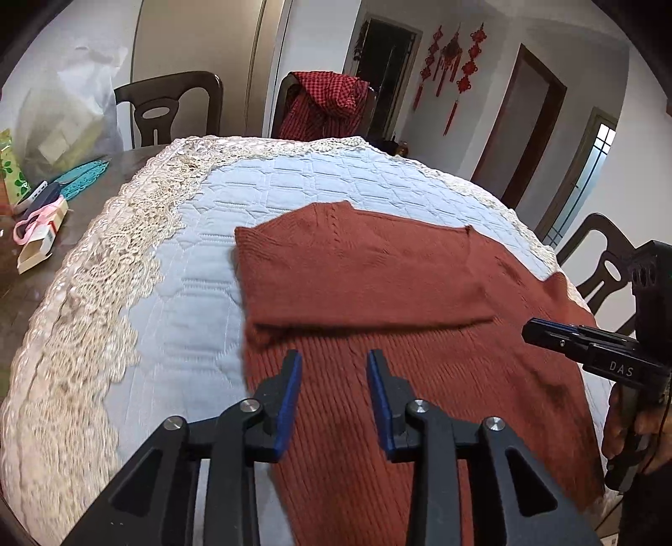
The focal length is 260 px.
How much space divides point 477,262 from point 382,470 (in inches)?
10.26

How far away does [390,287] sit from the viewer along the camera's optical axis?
216 mm

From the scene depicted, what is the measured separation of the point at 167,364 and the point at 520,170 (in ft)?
10.864

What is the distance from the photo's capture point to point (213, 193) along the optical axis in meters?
0.279

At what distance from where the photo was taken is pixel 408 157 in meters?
2.800

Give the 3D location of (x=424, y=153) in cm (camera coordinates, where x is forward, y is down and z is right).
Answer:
(248.6, -152.4, 104.0)

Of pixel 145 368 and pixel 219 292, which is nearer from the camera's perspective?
pixel 145 368

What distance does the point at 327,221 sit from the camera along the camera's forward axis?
262 millimetres

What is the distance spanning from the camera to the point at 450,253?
0.925ft

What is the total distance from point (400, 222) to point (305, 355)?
217mm

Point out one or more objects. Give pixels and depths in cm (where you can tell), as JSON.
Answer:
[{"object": "pale blue quilted cloth", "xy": [181, 303], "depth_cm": 16.9}, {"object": "red checked garment", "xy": [328, 105], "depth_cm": 77.1}, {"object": "rust-red knit sweater", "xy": [420, 378], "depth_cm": 16.0}, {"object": "plastic bag", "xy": [55, 126]}]

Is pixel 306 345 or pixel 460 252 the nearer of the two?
pixel 306 345

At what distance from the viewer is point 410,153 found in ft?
9.024

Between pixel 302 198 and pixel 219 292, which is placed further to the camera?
pixel 302 198

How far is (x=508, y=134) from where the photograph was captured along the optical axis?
6.114 ft

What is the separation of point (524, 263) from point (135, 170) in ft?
2.252

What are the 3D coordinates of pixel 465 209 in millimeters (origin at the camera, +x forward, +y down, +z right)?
(409, -145, 242)

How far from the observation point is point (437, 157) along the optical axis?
2277 millimetres
